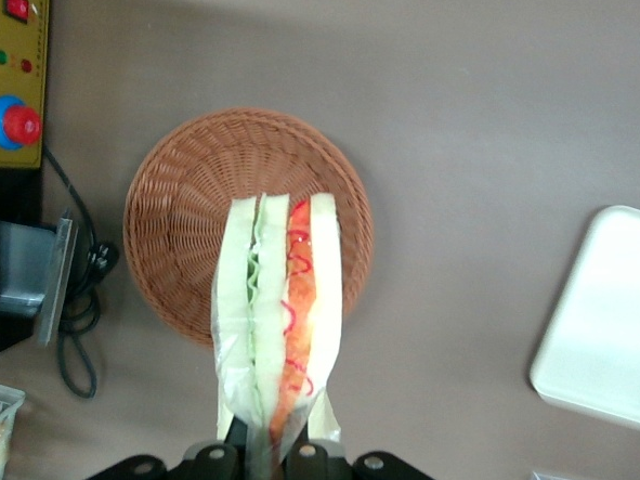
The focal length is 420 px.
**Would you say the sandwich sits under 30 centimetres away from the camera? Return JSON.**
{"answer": true}

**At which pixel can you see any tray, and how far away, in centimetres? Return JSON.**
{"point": [612, 324], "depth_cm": 53.5}

